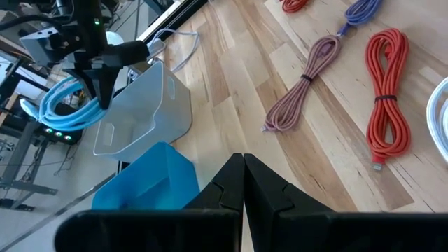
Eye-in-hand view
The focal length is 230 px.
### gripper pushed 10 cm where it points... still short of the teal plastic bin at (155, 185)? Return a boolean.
True

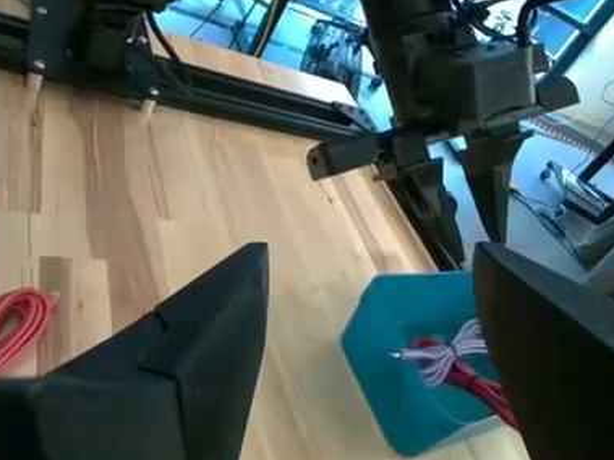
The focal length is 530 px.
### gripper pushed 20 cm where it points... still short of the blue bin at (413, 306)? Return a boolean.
True

